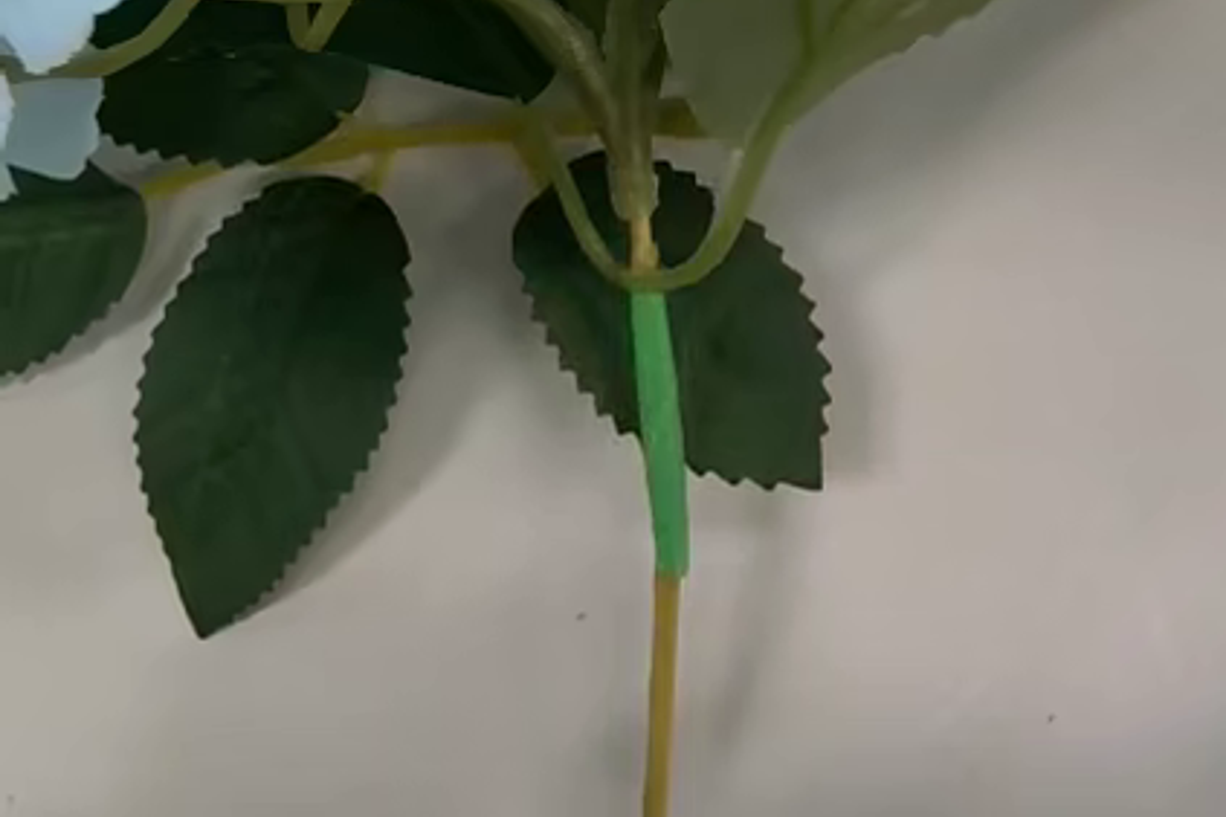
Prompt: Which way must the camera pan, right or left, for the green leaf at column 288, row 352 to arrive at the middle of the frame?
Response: left

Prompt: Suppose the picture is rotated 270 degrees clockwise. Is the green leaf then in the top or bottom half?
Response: bottom

